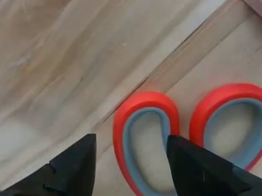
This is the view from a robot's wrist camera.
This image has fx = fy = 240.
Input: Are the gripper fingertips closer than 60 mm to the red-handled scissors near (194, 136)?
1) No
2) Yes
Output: 2) Yes
